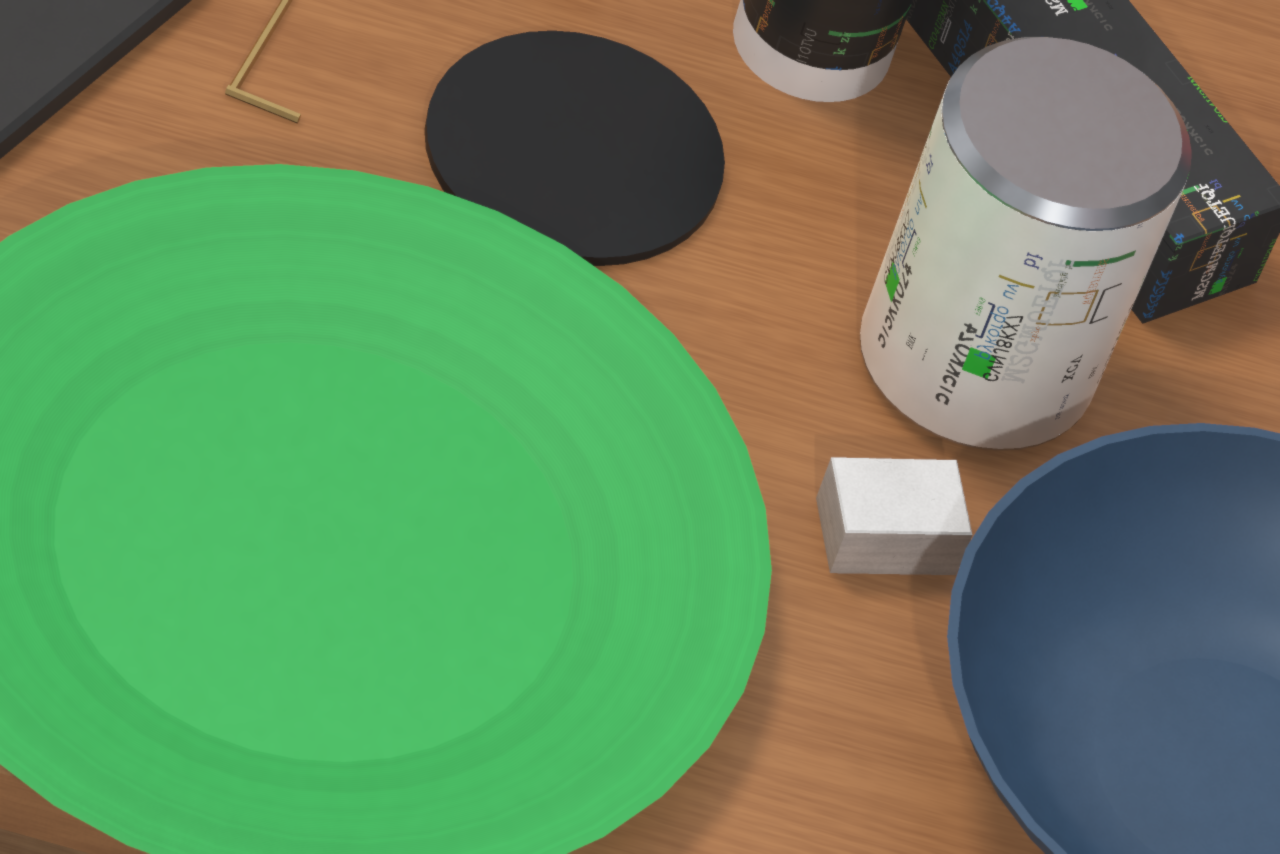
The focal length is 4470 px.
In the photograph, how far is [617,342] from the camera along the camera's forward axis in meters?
1.319

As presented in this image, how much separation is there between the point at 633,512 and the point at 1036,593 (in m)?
0.118

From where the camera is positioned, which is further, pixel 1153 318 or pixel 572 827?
pixel 1153 318

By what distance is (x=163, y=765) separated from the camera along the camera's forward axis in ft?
3.949

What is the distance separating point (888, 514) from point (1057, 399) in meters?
0.070

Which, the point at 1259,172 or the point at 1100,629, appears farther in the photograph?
the point at 1259,172

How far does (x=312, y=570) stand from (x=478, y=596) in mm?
48

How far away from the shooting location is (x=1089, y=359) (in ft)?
4.325

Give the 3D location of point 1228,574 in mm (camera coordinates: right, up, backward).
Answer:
(173, -43, -1315)

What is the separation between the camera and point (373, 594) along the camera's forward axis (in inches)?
49.64

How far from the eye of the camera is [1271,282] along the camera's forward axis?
1.412 metres

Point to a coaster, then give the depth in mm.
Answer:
(577, 143), 1385 mm

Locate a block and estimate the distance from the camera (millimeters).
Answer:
(893, 516), 1294 millimeters

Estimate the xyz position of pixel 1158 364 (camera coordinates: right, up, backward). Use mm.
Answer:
(160, 19, -1380)

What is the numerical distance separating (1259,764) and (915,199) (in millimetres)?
191

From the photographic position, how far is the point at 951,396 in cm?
132.4

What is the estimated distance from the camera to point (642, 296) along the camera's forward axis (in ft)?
4.449

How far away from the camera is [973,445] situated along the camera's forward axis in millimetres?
1338
